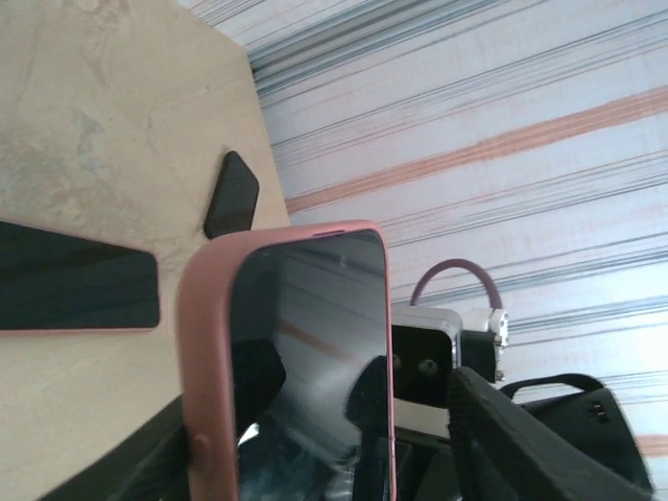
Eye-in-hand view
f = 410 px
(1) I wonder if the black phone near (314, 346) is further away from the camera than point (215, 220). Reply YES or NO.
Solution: NO
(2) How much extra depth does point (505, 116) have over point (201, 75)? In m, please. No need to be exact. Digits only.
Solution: 0.11
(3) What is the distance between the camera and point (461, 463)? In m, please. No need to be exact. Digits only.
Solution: 0.09
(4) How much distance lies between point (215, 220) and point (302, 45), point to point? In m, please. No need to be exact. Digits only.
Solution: 0.40
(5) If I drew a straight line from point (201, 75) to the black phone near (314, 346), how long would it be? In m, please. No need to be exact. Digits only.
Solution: 0.55
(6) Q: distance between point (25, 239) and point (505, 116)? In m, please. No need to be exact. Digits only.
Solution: 0.65
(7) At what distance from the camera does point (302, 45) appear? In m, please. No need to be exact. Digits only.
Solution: 0.70
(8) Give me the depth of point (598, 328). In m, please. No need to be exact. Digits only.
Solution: 0.65
